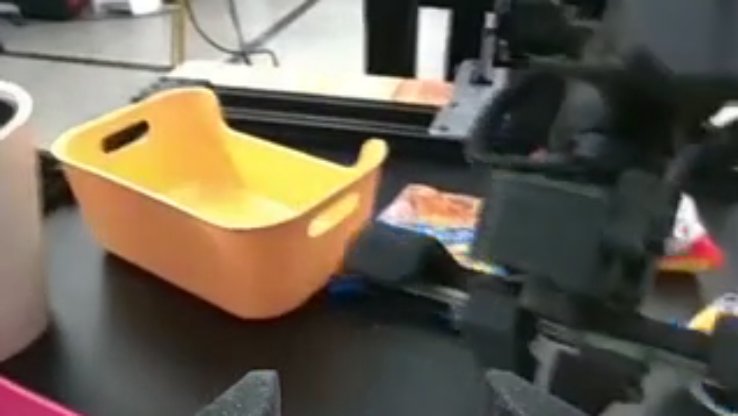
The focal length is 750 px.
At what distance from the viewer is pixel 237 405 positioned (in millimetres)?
89

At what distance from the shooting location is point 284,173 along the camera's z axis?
0.560 m

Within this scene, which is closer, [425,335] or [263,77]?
[425,335]

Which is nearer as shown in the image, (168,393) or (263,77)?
(168,393)

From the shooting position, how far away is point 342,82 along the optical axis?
795mm

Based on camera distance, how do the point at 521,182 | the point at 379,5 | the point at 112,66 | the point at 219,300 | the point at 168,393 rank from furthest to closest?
1. the point at 112,66
2. the point at 379,5
3. the point at 219,300
4. the point at 168,393
5. the point at 521,182

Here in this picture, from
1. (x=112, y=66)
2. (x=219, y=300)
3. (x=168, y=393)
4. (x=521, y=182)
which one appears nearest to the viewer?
(x=521, y=182)

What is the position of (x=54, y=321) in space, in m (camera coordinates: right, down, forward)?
(-0.201, 0.072, 0.461)

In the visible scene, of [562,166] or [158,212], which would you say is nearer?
[562,166]

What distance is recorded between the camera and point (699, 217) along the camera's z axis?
571 millimetres

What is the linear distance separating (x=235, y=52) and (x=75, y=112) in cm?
77.9

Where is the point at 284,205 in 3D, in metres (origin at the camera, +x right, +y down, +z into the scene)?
(-0.065, -0.001, 0.567)

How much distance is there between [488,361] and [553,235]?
7.5cm

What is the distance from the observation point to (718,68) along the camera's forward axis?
24.0 cm

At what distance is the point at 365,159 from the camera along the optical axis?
485 mm

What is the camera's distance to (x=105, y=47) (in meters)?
3.471

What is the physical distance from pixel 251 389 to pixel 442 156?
0.566 metres

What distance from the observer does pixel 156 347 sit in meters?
0.442

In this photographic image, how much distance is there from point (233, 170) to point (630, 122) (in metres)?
0.370

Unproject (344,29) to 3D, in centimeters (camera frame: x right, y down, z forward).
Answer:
(-12.3, -81.4, 353.7)

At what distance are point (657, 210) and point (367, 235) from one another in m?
0.121

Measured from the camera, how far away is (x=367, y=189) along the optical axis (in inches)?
18.96

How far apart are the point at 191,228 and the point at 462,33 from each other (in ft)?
2.351
